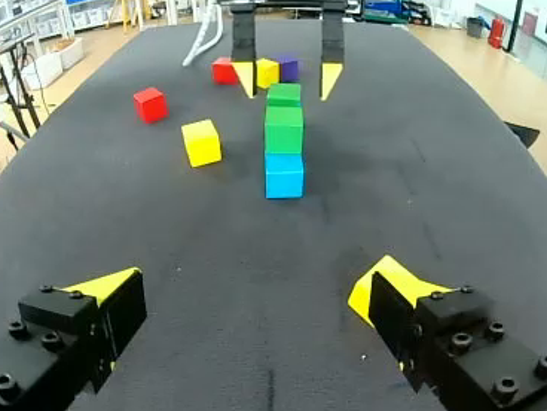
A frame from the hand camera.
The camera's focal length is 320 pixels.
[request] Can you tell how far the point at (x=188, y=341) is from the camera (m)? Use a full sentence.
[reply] In camera coordinates, the point at (x=188, y=341) has a depth of 0.179 m.
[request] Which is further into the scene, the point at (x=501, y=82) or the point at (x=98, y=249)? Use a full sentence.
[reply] Ranking the point at (x=501, y=82) and the point at (x=98, y=249) by depth, the farther comes out as the point at (x=501, y=82).
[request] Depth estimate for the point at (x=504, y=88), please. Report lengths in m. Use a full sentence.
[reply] The z-distance from the camera to the point at (x=504, y=88) is 2.263 m.
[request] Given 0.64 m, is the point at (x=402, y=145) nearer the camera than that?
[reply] yes
